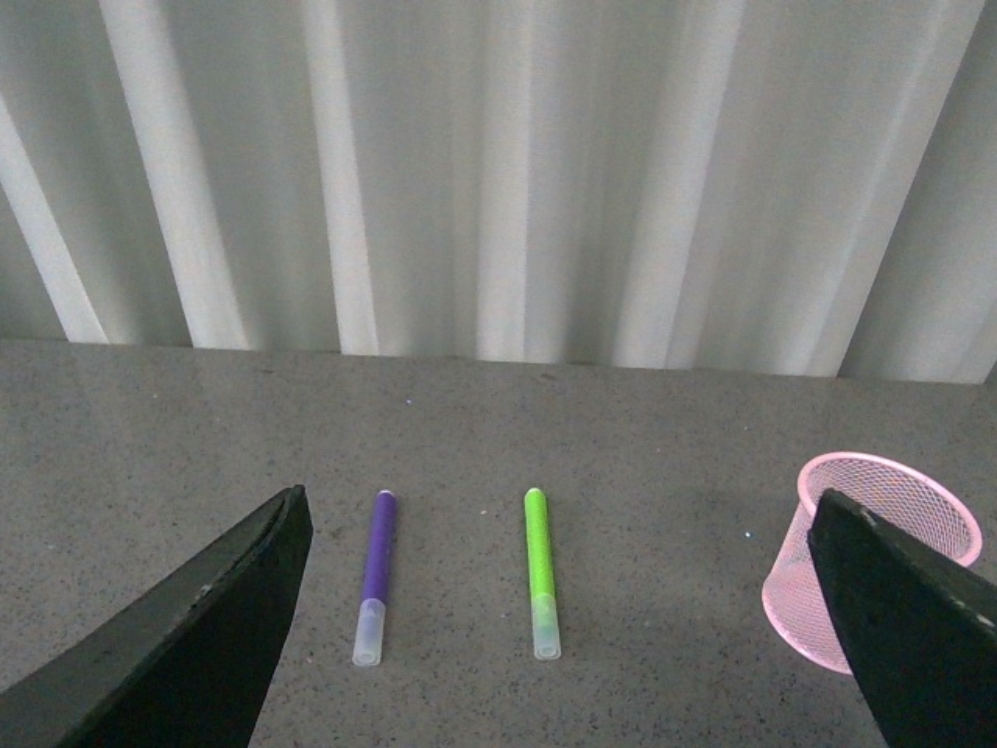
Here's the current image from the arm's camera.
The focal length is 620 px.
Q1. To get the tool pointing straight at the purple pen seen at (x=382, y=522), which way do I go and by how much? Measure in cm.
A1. Needs 9.0cm left and 23.4cm down to point at the purple pen.

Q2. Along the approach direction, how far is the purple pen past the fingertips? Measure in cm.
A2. It's 25.2cm.

